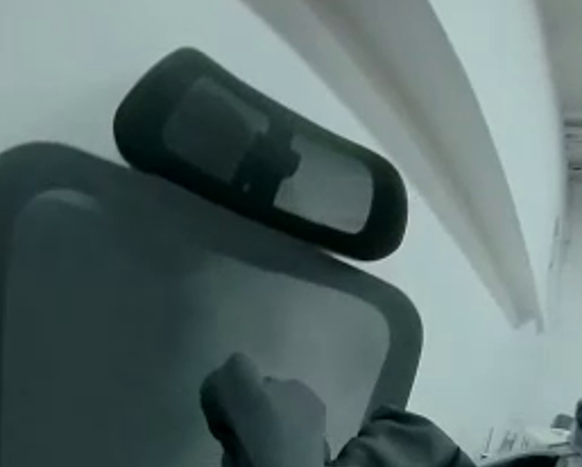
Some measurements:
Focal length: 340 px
Distance of point (23, 239) from the lens?
[a] 7.3 centimetres [b] 13.3 centimetres [c] 44.4 centimetres [d] 24.3 centimetres
Answer: d
Depth of point (512, 343) minus depth of point (16, 162)?
[a] 171.2 centimetres [b] 102.7 centimetres
Answer: a
Which is further off, point (392, 189) or point (121, 379)?
[a] point (121, 379) [b] point (392, 189)
Answer: b
What is the distance between the camera and point (170, 402)?
[a] 9.9 centimetres [b] 16.3 centimetres [c] 26.9 centimetres [d] 6.0 centimetres
Answer: c
50 centimetres: is point (7, 227) farther than that from the camera?
[a] Yes [b] No
Answer: b
How distant is point (7, 227) from point (121, 379)?
[a] 15.9 centimetres [b] 2.1 centimetres [c] 8.1 centimetres [d] 4.1 centimetres
Answer: a
